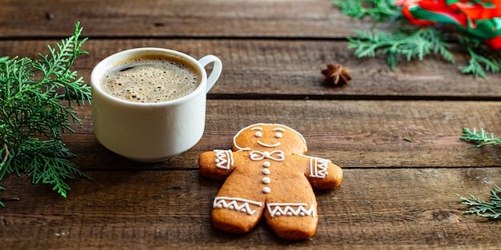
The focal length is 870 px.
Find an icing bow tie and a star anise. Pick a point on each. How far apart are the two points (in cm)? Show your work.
Icing bow tie: at (267, 155), depth ≈ 66.2 cm
Star anise: at (336, 74), depth ≈ 78.9 cm
Difference across the image ≈ 9.4 cm
Depth difference = 78.9 - 66.2 = 12.7 cm
Straight-line distance = √(difference across the image² + depth difference²) = √(9.4² + 12.7²) = 15.8 cm
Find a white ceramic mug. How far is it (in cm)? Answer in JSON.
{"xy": [151, 118], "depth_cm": 62.2}
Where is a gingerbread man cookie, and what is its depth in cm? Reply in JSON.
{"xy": [267, 182], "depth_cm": 63.7}
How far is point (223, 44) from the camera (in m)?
0.851
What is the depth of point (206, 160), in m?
0.660
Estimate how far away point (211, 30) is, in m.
0.874
